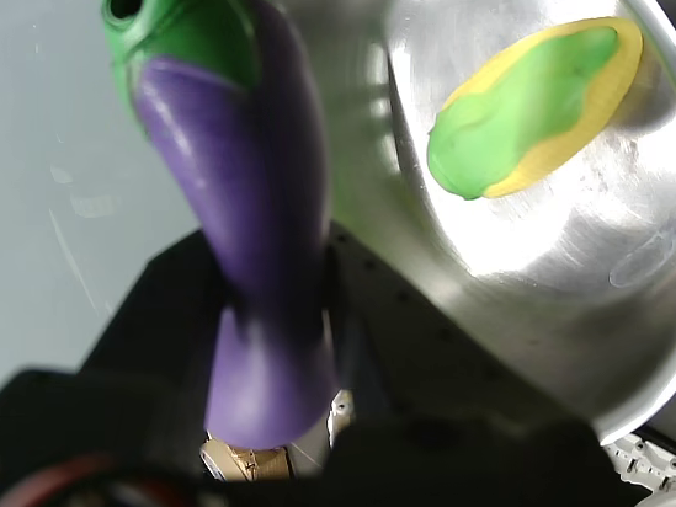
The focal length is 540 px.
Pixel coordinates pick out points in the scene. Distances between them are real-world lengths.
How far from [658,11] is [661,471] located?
25.6cm

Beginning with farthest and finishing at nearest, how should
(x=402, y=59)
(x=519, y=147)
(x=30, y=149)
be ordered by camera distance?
1. (x=30, y=149)
2. (x=402, y=59)
3. (x=519, y=147)

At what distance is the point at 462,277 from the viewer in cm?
28.6

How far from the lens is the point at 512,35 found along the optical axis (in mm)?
216

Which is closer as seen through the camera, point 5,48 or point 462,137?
point 462,137

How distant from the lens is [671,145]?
0.180m

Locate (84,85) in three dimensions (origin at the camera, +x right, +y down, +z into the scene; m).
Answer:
(-0.222, -0.151, 0.404)

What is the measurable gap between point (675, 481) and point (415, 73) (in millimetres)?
273

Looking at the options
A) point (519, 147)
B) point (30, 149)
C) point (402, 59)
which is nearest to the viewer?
point (519, 147)

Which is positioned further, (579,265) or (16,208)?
(16,208)

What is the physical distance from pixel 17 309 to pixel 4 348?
4.8 cm

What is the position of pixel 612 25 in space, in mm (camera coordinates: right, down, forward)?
(99, -84, 154)

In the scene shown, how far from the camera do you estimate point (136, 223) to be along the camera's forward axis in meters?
0.481

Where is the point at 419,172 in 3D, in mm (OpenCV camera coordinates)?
(45, -44, 288)

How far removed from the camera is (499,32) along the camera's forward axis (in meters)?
0.220

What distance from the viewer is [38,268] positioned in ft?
1.434

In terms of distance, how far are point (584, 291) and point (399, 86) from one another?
0.469 ft

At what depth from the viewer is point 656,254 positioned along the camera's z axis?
20.3 centimetres

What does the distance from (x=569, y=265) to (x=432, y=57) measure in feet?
0.409

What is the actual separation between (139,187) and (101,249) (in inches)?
2.76

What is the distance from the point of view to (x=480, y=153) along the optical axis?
0.213 m

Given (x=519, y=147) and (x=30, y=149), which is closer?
(x=519, y=147)

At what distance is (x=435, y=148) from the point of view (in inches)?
9.17
